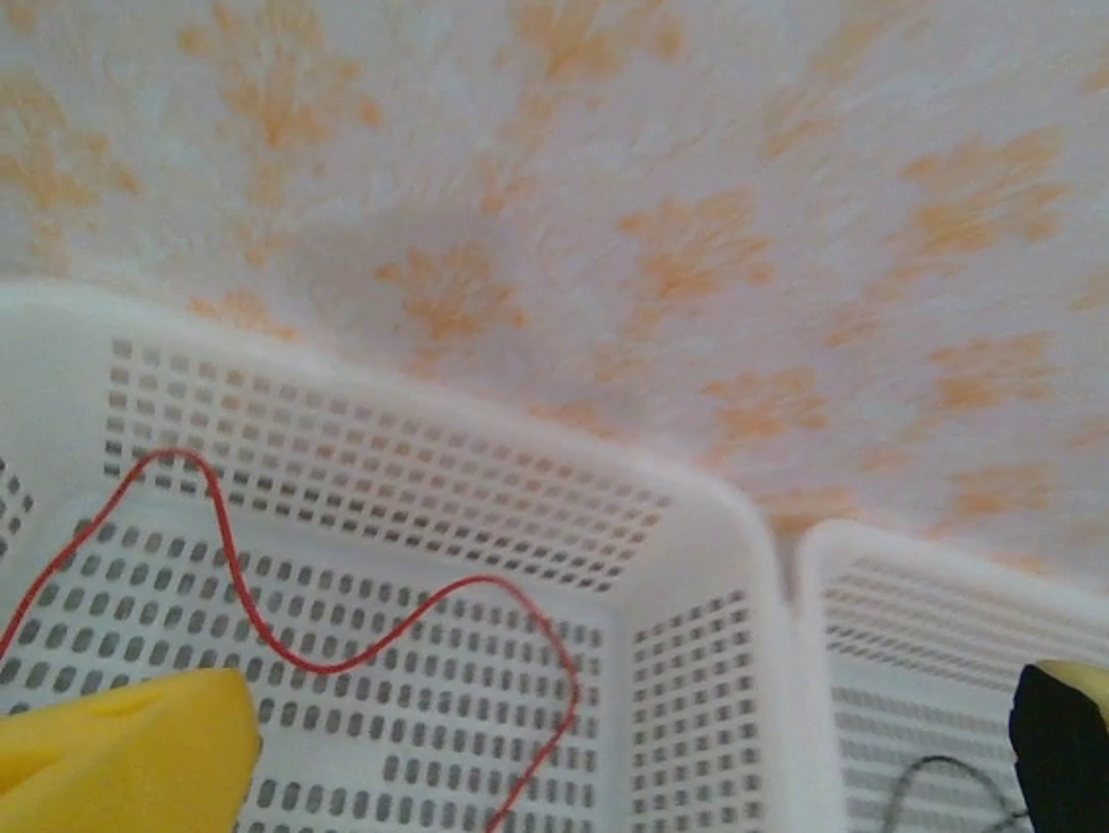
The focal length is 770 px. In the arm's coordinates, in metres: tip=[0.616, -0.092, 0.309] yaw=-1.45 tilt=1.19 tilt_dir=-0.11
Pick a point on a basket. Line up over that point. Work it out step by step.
Basket: pixel (377, 486)
Going straight down, the gripper lands: below the picture
Offset right in the picture ~ -0.008 m
Offset up in the picture ~ 0.170 m
Picture right, in the arm's axes = (cos(yaw), sin(yaw)) = (cos(-1.45), sin(-1.45)) = (0.121, -0.993)
Picture up, in the arm's axes = (-sin(yaw), cos(yaw)) = (0.993, 0.121)
Move = offset right * picture right + offset up * picture up = -0.008 * (0.121, -0.993) + 0.170 * (0.993, 0.121) = (0.168, 0.029) m
New position = tip + move = (0.616, -0.092) + (0.168, 0.029) = (0.784, -0.063) m
Length of the move = sqrt(0.168**2 + 0.029**2) = 0.170 m
Already lined up (within 0.02 m)? 0.170 >= 0.02, so no
